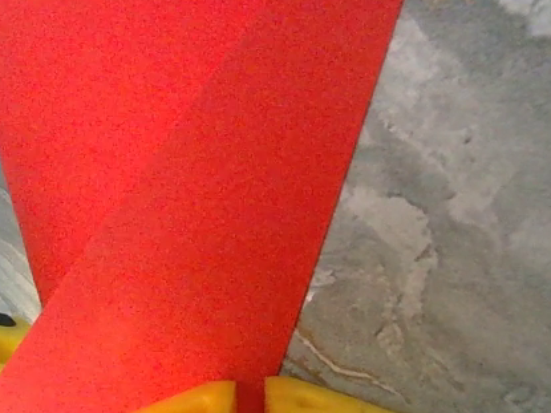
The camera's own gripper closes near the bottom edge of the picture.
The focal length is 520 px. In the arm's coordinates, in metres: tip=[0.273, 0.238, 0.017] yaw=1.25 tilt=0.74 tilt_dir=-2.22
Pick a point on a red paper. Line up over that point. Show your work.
Red paper: pixel (175, 89)
Going straight down, the gripper lands at: (253, 402)
Offset right in the picture ≈ -0.015 m
Offset up in the picture ≈ 0.055 m
Picture right, in the arm's axes = (cos(yaw), sin(yaw)) = (cos(1.25), sin(1.25)) = (0.315, 0.949)
Picture up, in the arm's axes = (-sin(yaw), cos(yaw)) = (-0.949, 0.315)
Move = offset right × picture right + offset up × picture up = -0.015 × (0.315, 0.949) + 0.055 × (-0.949, 0.315) = (-0.057, 0.003) m
New position = tip + move = (0.273, 0.238) + (-0.057, 0.003) = (0.216, 0.241) m
Length of the move = √((-0.057)² + 0.003²) = 0.057 m
Already lined up (within 0.02 m)? 0.057 ≥ 0.02, so no
